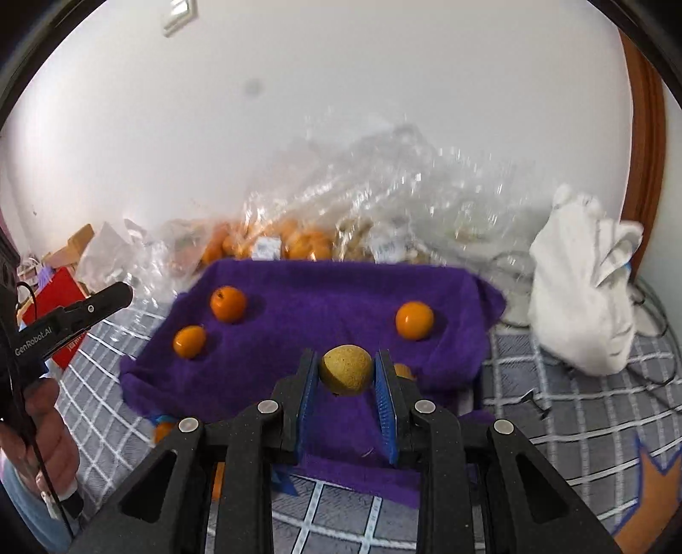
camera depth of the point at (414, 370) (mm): 208
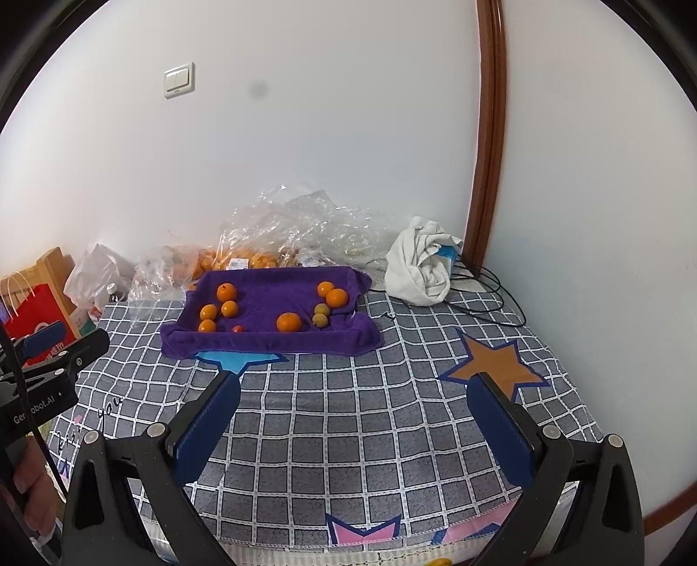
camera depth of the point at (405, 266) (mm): 511
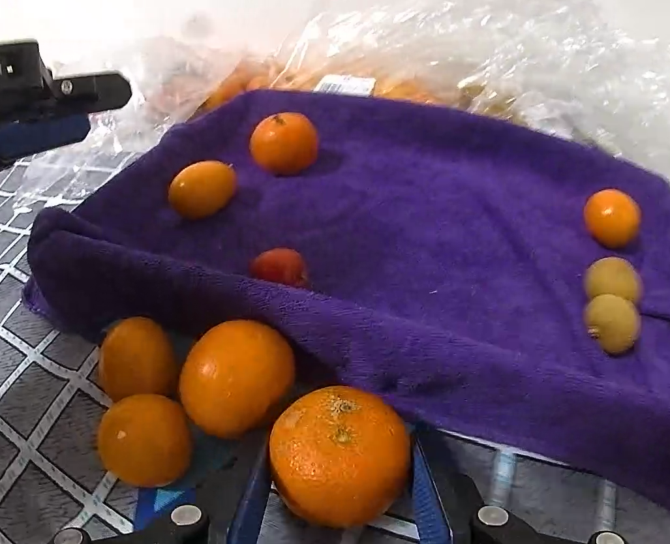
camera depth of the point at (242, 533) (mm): 69
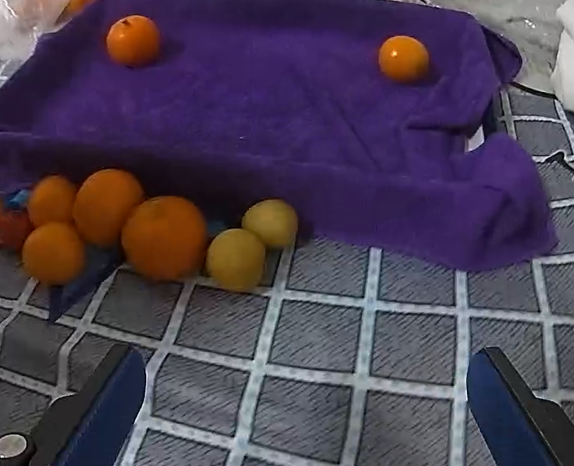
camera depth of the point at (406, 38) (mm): 294
